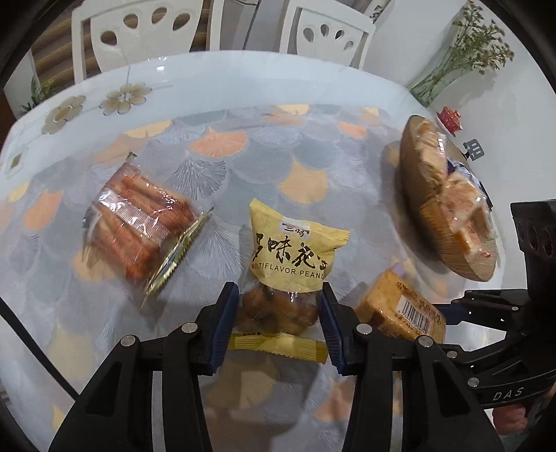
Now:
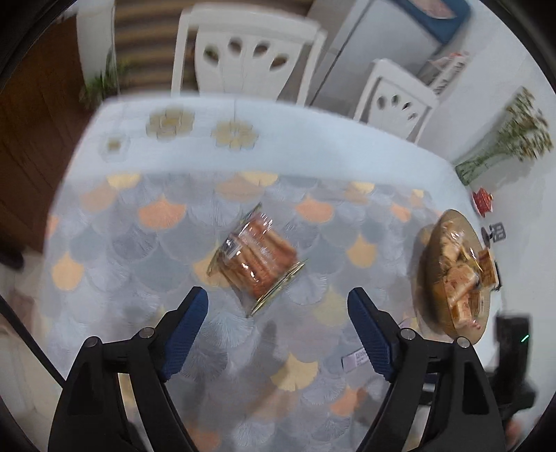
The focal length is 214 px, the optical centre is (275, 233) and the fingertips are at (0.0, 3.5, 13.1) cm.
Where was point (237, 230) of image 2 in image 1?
[97, 195]
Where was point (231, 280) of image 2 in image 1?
[113, 267]
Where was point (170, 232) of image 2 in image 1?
[50, 228]
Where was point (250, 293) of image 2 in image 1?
[127, 280]
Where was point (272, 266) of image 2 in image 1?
[151, 231]
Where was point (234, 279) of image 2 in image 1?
[113, 264]
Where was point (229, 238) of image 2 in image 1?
[89, 209]
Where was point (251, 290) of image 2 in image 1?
[125, 273]
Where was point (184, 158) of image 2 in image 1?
[70, 141]
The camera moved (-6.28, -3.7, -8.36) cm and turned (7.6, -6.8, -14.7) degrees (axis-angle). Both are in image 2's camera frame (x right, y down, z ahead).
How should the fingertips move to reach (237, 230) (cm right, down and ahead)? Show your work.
Same point in image 1: (97, 195)
Lens distortion: too large to triangulate
Depth by eye ~ 21.3 cm
Right of the camera = (x - centre x) * depth / focal length = (237 - 275) * 21.3 / 214 = -3.8 cm
Down from the camera = (y - centre y) * depth / focal length = (230 - 233) * 21.3 / 214 = -0.3 cm
From the fingertips = (right, down, depth) - fingertips = (-3.8, -0.3, 21.3) - (0.0, 3.5, 13.1) = (-3.8, -3.8, 8.2) cm
Between the fingers? no
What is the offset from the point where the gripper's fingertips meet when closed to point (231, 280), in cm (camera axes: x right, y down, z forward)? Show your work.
Same point in image 1: (113, 267)
Lens distortion: too large to triangulate
Depth by eye ~ 21.2 cm
Right of the camera ~ -4.5 cm
Down from the camera ~ 4.8 cm
From the fingertips = (right, down, depth) - fingertips = (-4.5, 4.8, 21.2) - (0.0, 3.5, 13.1) = (-4.5, 1.3, 8.1) cm
Between the fingers? no
